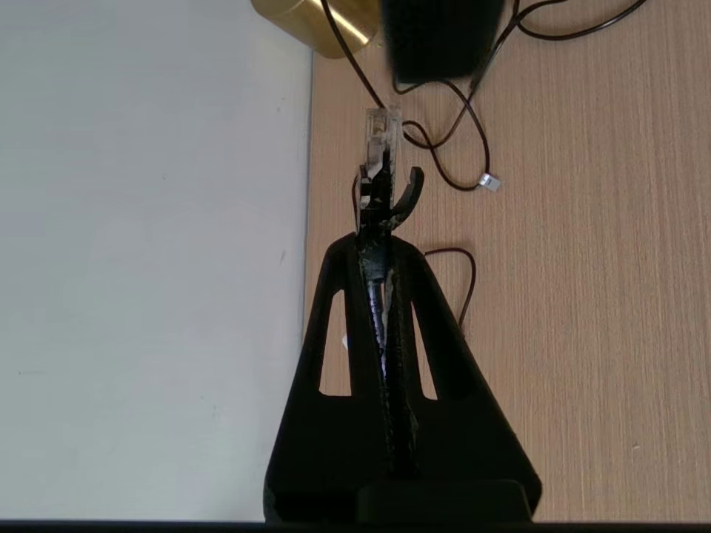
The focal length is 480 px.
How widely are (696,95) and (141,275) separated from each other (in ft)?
1.507

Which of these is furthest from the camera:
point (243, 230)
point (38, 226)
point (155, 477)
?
point (243, 230)

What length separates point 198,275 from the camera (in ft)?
1.500

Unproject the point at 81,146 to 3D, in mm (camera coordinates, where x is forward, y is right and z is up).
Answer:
(378, -222, 97)

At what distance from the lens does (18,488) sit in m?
0.325

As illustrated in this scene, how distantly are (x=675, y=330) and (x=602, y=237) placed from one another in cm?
8.4

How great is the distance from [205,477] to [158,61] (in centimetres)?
39.4

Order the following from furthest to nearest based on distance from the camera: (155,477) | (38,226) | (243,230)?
(243,230) > (155,477) > (38,226)

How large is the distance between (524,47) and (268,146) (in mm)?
277

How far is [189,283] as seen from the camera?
17.68 inches

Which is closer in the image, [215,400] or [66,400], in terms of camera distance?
[66,400]

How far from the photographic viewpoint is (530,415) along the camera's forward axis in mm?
397

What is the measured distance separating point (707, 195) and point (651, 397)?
0.148 m

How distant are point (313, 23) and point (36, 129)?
0.302 meters

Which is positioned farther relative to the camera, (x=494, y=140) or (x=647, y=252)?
(x=494, y=140)

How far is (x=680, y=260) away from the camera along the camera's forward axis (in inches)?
13.95

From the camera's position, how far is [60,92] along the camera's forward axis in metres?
0.368

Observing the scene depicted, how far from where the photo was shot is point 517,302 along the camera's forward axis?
16.47 inches

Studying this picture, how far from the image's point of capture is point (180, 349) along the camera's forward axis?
0.436m

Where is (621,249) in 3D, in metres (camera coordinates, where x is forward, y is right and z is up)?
(0.378, 0.203, 0.013)

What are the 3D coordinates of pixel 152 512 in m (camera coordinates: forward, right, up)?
(0.403, -0.176, -0.214)

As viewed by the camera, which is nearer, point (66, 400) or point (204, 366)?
point (66, 400)

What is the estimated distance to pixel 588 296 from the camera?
0.386 meters
